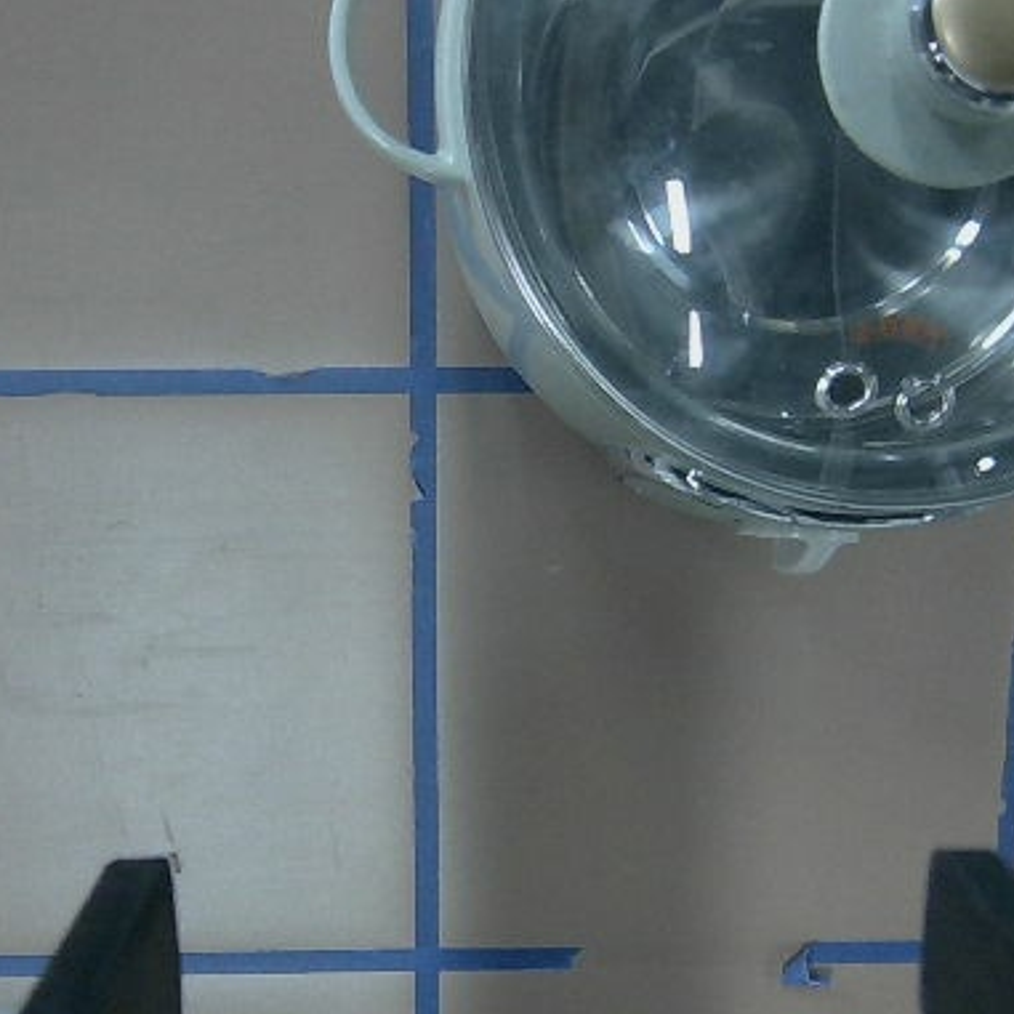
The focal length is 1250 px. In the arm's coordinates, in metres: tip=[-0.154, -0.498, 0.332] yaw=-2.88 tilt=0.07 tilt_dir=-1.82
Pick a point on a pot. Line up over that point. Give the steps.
Pot: at (866, 243)
Going straight down, the gripper lands at: (479, 564)
Gap right in the image ≈ 0.127 m
Gap up in the image ≈ 0.112 m
Image right, in the arm's axes = (cos(yaw), sin(yaw)) = (cos(-2.88), sin(-2.88)) = (-0.966, -0.259)
Image up, in the arm's axes = (-sin(yaw), cos(yaw)) = (0.259, -0.966)
Move = gap right × image right + gap up × image up = 0.127 × (-0.966, -0.259) + 0.112 × (0.259, -0.966) = (-0.094, -0.141) m
Target = tip + move = (-0.154, -0.498) + (-0.094, -0.141) = (-0.248, -0.639) m
Length of the move = √((-0.094)² + (-0.141)²) = 0.169 m
Lined up before the move (within 0.02 m)? 0.169 ≥ 0.02, so no
